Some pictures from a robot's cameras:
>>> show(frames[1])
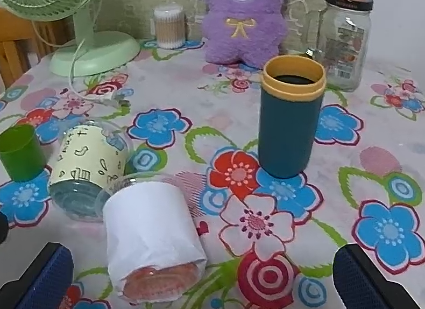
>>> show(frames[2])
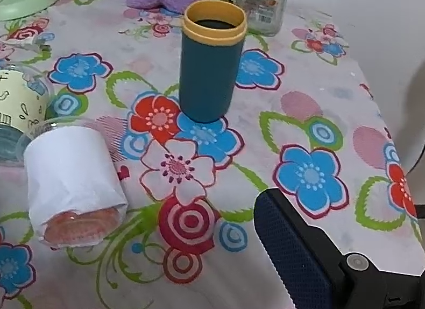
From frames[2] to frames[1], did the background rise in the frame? No
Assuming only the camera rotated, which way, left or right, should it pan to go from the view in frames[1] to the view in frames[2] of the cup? Right
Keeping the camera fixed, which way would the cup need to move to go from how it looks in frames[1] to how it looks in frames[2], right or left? Left
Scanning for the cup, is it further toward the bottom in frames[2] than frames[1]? No
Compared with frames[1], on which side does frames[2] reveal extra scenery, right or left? Right
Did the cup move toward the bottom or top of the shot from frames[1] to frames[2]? Top
